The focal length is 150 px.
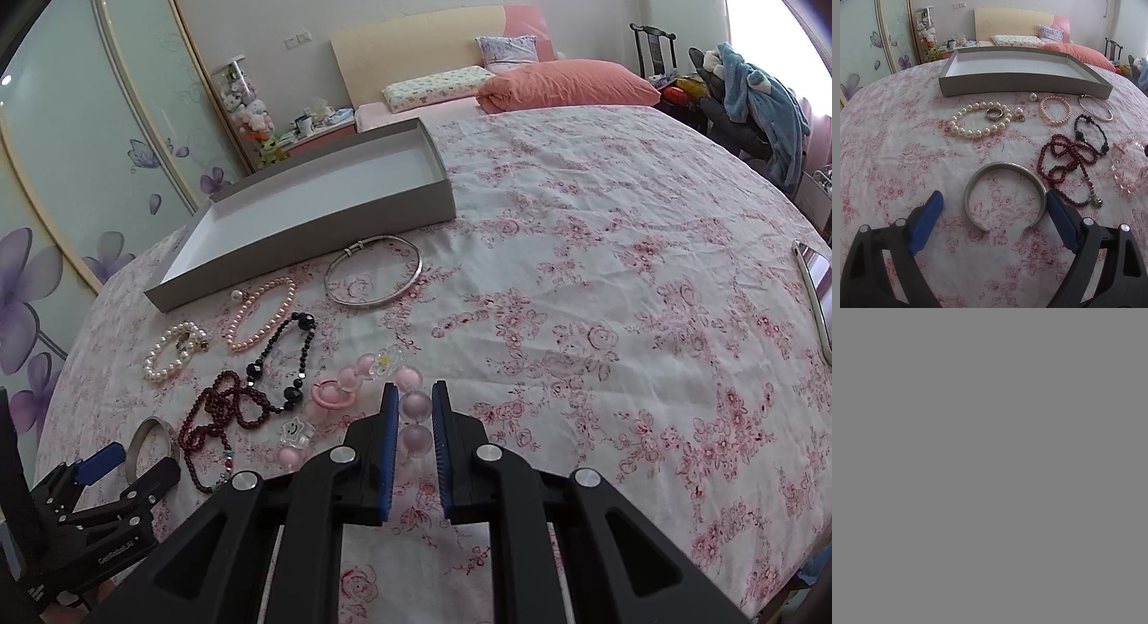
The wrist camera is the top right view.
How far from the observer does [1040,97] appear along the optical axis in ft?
0.689

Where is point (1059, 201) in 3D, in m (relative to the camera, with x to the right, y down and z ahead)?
(0.047, 0.034, 0.094)

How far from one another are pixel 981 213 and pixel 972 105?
5.40 inches

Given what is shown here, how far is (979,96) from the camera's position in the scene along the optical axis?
208 mm

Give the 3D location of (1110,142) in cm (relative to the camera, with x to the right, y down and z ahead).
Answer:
(16.2, -1.6, 15.5)

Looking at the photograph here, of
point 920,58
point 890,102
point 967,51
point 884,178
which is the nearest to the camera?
point 884,178

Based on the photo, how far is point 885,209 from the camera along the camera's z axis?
0.108m

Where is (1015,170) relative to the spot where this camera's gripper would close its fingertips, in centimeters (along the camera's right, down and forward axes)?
(1.9, -2.0, 0.3)

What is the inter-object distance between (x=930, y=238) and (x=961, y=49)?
40.7 centimetres

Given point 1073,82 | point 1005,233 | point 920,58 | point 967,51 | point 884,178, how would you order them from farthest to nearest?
point 920,58
point 967,51
point 1073,82
point 884,178
point 1005,233

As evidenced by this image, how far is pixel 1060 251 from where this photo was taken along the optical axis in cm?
8.9

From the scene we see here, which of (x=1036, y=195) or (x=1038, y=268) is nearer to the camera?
(x=1038, y=268)

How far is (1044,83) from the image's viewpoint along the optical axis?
0.663ft

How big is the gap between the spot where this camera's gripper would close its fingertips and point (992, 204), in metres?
0.016

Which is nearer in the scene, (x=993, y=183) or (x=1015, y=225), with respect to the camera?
(x=1015, y=225)

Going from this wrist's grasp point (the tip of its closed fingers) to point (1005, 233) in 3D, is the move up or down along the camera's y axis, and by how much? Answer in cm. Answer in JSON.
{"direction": "down", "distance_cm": 2.7}

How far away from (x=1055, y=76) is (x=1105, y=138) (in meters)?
0.120

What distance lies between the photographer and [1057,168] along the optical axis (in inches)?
5.18

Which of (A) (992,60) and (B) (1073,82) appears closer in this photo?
(B) (1073,82)

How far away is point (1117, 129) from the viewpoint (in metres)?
0.172

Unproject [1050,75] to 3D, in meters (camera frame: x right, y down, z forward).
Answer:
(0.087, -0.122, 0.189)

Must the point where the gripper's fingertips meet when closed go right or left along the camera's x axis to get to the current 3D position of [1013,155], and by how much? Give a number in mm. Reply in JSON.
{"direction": "right", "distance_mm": 19}

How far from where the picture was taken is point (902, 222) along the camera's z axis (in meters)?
0.066

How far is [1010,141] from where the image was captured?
0.511 feet

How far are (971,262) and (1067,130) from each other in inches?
6.96

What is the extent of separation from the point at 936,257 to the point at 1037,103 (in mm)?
222

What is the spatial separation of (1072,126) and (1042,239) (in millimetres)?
144
